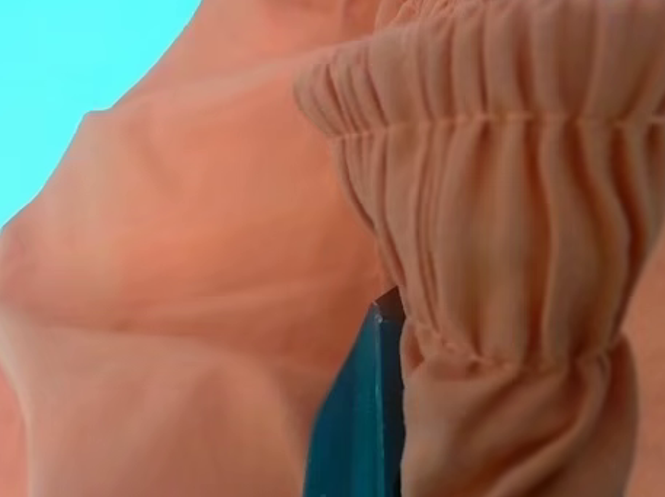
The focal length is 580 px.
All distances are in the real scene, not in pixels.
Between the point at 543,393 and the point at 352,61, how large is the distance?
0.150ft

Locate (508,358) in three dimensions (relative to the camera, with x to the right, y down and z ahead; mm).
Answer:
(20, 13, 65)

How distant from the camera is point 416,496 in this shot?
2.46 inches

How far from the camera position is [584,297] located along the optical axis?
68 mm

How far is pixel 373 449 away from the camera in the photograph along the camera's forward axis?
66mm

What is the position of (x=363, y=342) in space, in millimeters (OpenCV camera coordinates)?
(4, 13, 77)

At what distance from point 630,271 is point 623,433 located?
0.021m

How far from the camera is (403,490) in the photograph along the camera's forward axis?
0.207 feet

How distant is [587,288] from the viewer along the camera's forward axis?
6.8 cm

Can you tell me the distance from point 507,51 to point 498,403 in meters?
0.043

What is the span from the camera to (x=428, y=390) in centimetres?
6.4

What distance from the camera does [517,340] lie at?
6.5cm

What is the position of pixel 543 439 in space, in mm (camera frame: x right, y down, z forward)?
(24, 21, 62)

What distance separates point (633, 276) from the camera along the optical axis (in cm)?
7.3

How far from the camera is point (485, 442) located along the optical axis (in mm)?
61

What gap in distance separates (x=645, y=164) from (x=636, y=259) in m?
0.012

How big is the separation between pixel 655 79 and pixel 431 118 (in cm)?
2.8
